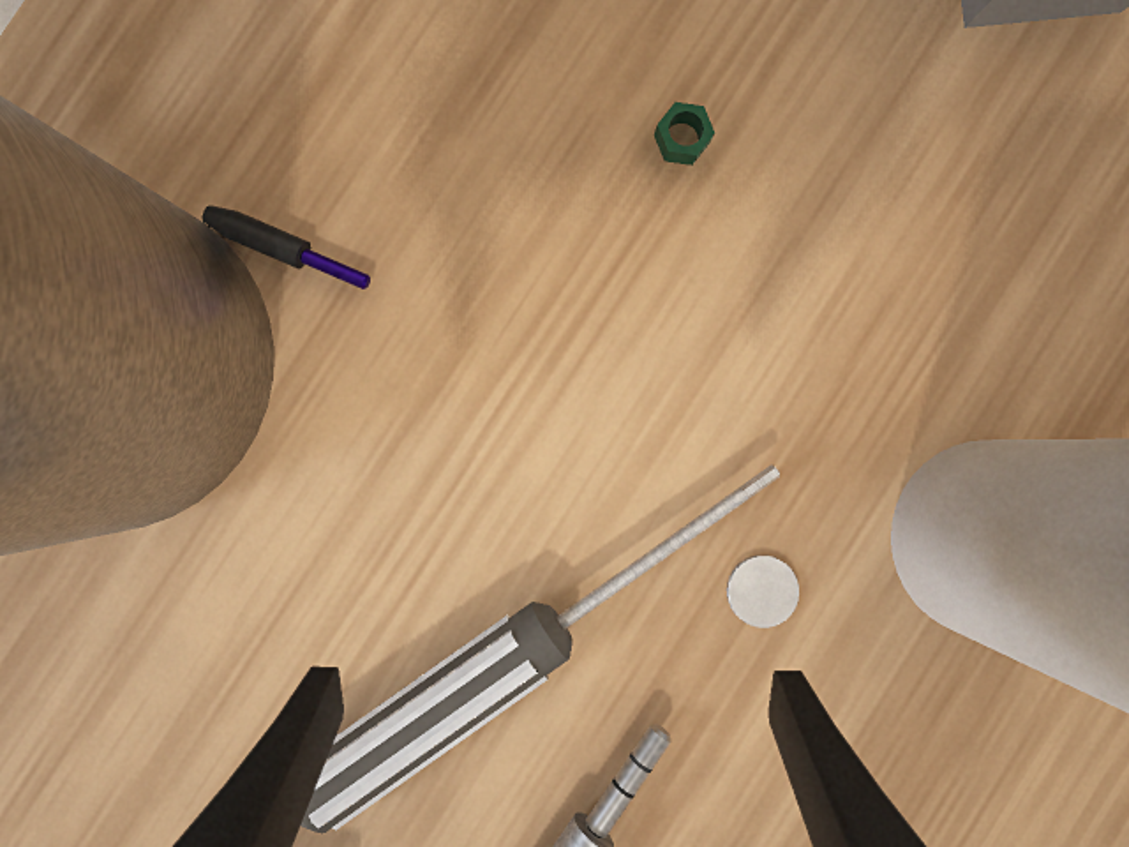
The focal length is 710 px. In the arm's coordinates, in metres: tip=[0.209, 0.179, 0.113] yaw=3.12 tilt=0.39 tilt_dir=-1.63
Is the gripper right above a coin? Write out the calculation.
Coin: at (762, 592)
Where the gripper would land: (556, 593)
Error right in the picture ≈ 0.053 m
Error up in the picture ≈ 0.001 m
Picture right, in the arm's axes = (cos(yaw), sin(yaw)) = (cos(3.12), sin(3.12)) = (-1.000, 0.022)
Picture up, in the arm's axes = (-sin(yaw), cos(yaw)) = (-0.022, -1.000)
Move = error right × picture right + error up × picture up = 0.053 × (-1.000, 0.022) + 0.001 × (-0.022, -1.000) = (-0.053, 0.000) m
Target = tip + move = (0.209, 0.179) + (-0.053, 0.000) = (0.156, 0.179) m
Length of the move = √((-0.053)² + 0.000²) = 0.053 m
Lined up (within 0.02 m)? 0.053 ≥ 0.02, so no
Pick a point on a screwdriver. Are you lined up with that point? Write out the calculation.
Screwdriver: at (471, 687)
Where the gripper would land: (556, 593)
Error right in the picture ≈ -0.020 m
Error up in the picture ≈ -0.018 m
Picture right, in the arm's axes = (cos(yaw), sin(yaw)) = (cos(3.12), sin(3.12)) = (-1.000, 0.022)
Picture up, in the arm's axes = (-sin(yaw), cos(yaw)) = (-0.022, -1.000)
Move = error right × picture right + error up × picture up = -0.020 × (-1.000, 0.022) + (-0.018) × (-0.022, -1.000) = (0.020, 0.018) m
Target = tip + move = (0.209, 0.179) + (0.020, 0.018) = (0.229, 0.197) m
Length of the move = √(0.020² + 0.018²) = 0.027 m
Lined up (within 0.02 m)? 0.027 ≥ 0.02, so no
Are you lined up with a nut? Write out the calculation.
Nut: at (690, 119)
Where the gripper would land: (556, 593)
Error right in the picture ≈ 0.033 m
Error up in the picture ≈ 0.123 m
Picture right, in the arm's axes = (cos(yaw), sin(yaw)) = (cos(3.12), sin(3.12)) = (-1.000, 0.022)
Picture up, in the arm's axes = (-sin(yaw), cos(yaw)) = (-0.022, -1.000)
Move = error right × picture right + error up × picture up = 0.033 × (-1.000, 0.022) + 0.123 × (-0.022, -1.000) = (-0.036, -0.122) m
Target = tip + move = (0.209, 0.179) + (-0.036, -0.122) = (0.173, 0.057) m
Length of the move = √((-0.036)² + (-0.122)²) = 0.127 m
Lined up (within 0.02 m)? 0.127 ≥ 0.02, so no
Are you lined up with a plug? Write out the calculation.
Plug: at (277, 244)
Where the gripper would land: (556, 593)
Error right in the picture ≈ -0.071 m
Error up in the picture ≈ 0.088 m
Picture right, in the arm's axes = (cos(yaw), sin(yaw)) = (cos(3.12), sin(3.12)) = (-1.000, 0.022)
Picture up, in the arm's axes = (-sin(yaw), cos(yaw)) = (-0.022, -1.000)
Move = error right × picture right + error up × picture up = -0.071 × (-1.000, 0.022) + 0.088 × (-0.022, -1.000) = (0.069, -0.090) m
Target = tip + move = (0.209, 0.179) + (0.069, -0.090) = (0.278, 0.089) m
Length of the move = √(0.069² + (-0.090)²) = 0.113 m
Lined up (within 0.02 m)? 0.113 ≥ 0.02, so no
